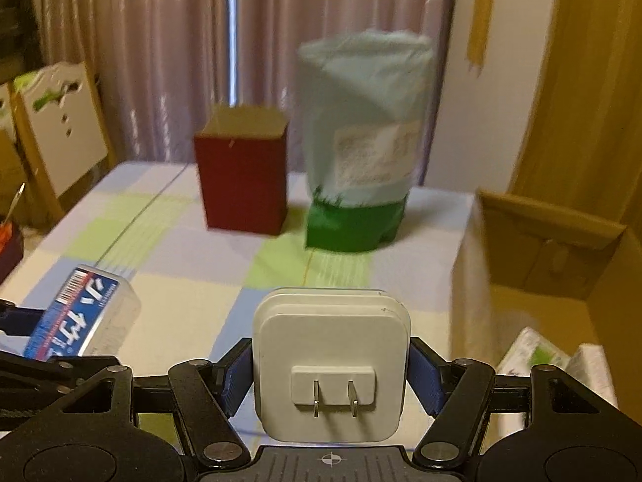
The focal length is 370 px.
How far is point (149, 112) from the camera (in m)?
1.458
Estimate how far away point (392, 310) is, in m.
0.112
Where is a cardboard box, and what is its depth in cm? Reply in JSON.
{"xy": [567, 274], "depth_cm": 41.3}
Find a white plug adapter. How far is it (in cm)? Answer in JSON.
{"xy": [330, 352], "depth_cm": 11.1}
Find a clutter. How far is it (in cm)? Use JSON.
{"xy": [366, 84], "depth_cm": 36.7}
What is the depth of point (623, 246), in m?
0.352
